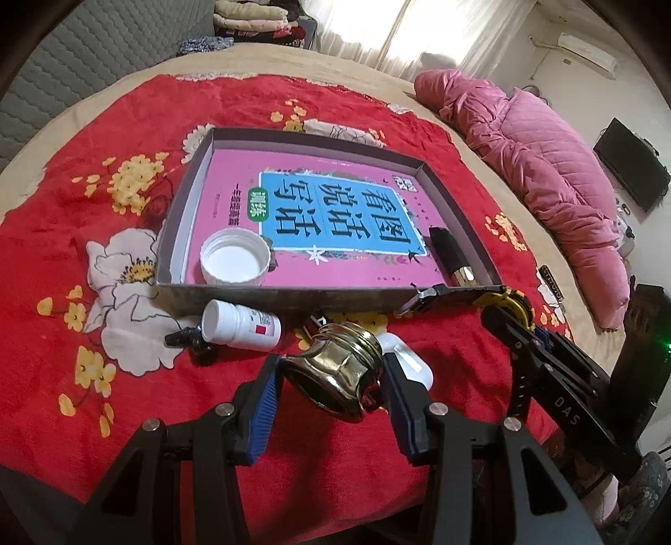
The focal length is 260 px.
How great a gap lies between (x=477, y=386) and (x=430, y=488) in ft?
0.605

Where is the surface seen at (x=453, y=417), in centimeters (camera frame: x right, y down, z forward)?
(3.9, 4.0, 6.9)

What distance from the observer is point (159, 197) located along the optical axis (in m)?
0.195

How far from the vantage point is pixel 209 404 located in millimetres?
131

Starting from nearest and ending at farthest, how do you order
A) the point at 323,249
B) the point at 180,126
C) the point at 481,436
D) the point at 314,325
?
the point at 481,436 < the point at 314,325 < the point at 323,249 < the point at 180,126

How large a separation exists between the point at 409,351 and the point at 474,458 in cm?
12.8

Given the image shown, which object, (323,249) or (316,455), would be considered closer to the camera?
(316,455)

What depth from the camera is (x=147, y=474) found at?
0.042 meters

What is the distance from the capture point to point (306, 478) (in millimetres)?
123

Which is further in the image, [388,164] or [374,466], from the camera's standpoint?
[388,164]

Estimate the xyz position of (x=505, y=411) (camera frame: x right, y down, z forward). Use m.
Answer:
(0.164, 0.113, 0.186)

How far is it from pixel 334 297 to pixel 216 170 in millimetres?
195

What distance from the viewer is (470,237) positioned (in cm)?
27.0

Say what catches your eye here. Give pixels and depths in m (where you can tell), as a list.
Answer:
- grey box (185, 209): 0.183 m
- white earbud case (409, 365)
- black-and-gold tube (450, 255): 0.244 m
- pink book (335, 209): 0.249 m
- white pill bottle (241, 324): 0.142 m
- white cap (234, 263): 0.171 m

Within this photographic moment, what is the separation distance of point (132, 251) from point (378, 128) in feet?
1.564

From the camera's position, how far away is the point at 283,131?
266mm

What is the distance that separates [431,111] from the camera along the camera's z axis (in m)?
0.822

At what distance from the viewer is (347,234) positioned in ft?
0.772
